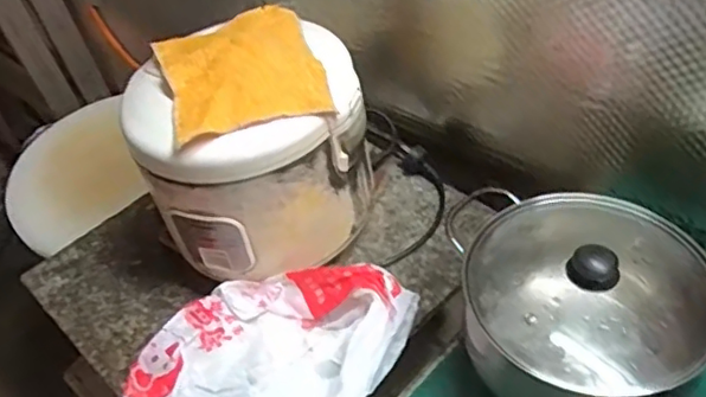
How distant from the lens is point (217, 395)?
710mm

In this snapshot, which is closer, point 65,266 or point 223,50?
point 223,50

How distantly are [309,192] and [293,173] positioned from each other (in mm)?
36

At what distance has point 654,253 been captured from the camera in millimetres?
609

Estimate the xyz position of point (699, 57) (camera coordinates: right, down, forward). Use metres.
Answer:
(0.323, -0.132, 0.619)

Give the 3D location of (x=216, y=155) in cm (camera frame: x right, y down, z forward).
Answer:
(-13.4, -4.2, 66.7)

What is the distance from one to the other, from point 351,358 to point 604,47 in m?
0.404

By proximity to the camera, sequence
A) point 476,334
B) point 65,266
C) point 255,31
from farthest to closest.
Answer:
point 65,266 → point 255,31 → point 476,334

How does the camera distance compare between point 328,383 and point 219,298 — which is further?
point 219,298

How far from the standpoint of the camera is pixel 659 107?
2.224 feet

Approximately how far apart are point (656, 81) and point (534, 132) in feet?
0.636

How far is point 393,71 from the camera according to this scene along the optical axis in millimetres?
1020

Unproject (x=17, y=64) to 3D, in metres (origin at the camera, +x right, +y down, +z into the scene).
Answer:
(-0.944, -0.377, 1.922)

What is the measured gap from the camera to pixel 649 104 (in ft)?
2.248

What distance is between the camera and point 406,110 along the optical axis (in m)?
1.042

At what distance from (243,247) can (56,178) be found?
2.069 feet

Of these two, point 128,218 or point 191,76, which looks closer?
point 191,76

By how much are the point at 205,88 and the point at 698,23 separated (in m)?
0.475

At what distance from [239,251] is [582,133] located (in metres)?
0.416

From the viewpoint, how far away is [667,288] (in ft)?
1.935

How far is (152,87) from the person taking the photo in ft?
2.424

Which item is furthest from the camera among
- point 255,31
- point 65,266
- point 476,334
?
point 65,266

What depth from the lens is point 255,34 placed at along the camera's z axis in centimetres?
74.0
